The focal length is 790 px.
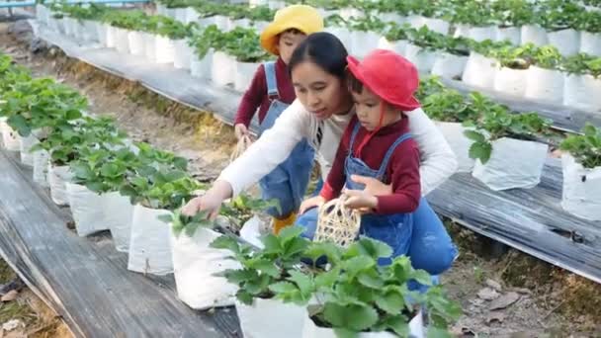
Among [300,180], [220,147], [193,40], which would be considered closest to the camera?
[300,180]

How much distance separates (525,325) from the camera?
339 centimetres

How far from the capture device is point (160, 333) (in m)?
2.89

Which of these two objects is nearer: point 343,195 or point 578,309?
point 343,195

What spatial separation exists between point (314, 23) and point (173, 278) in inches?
48.0

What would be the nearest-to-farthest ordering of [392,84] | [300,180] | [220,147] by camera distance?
[392,84]
[300,180]
[220,147]

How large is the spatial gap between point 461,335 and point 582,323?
53 centimetres

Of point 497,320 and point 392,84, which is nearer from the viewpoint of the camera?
point 392,84

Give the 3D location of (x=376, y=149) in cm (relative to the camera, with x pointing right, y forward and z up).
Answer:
(25, 262, 6)

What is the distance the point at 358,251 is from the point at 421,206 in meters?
0.65

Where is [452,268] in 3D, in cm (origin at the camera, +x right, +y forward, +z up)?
(76, 394, -50)

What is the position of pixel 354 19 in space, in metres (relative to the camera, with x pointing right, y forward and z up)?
(0.58, 8.45, 1.61)

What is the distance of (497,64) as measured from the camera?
6520 millimetres

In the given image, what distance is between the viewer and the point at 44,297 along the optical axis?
3.45 m

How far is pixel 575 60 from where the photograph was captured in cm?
574

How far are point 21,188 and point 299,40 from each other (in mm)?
2240

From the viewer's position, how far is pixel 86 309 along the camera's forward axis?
10.2 ft

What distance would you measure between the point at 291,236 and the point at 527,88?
4373mm

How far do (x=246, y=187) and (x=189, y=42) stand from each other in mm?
4961

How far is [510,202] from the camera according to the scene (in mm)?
4203

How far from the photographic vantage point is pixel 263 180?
3689 mm

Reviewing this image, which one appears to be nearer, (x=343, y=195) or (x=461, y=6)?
(x=343, y=195)

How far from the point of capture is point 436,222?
2822mm
